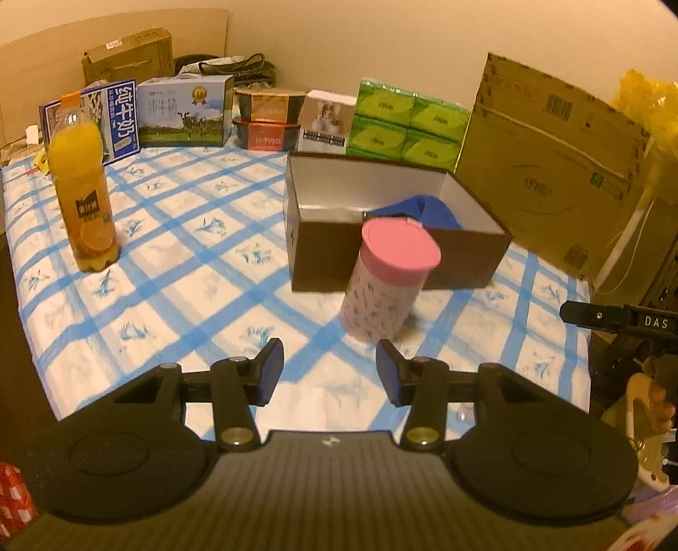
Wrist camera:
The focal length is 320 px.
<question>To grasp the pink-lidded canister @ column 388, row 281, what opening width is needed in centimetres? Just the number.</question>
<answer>7.8</answer>
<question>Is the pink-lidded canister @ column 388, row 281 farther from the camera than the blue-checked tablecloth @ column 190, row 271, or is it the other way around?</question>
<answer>blue-checked tablecloth</answer>
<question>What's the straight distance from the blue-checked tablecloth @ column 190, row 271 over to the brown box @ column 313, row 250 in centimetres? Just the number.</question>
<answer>18.7</answer>
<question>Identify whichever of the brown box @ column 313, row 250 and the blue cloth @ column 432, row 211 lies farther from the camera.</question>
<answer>blue cloth</answer>
